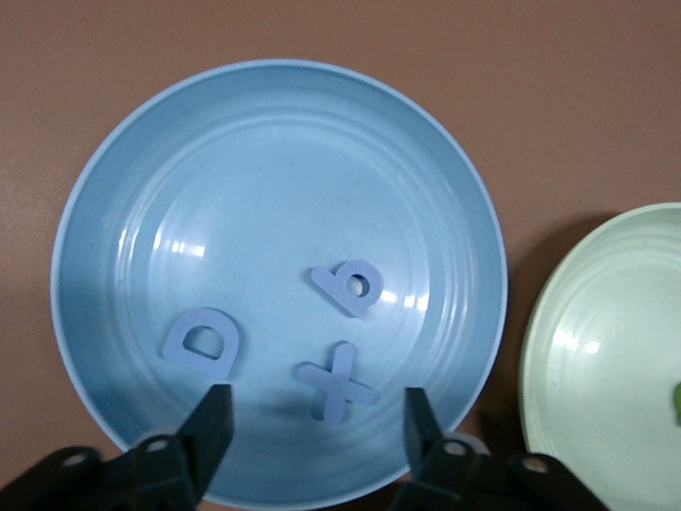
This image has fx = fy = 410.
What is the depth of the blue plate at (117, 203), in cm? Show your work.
Real size ≈ 19.5 cm
Edge pixels: (85, 168), (476, 398)
Size in pixels = √((476 − 85)² + (398 − 168)²) = 454 px
Distance from the camera = focal length × real size ÷ size in pixels = 410 × 19.5 ÷ 454 = 17.6 cm
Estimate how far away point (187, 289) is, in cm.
19.2
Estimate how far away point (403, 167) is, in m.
0.212
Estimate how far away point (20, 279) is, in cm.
18.6
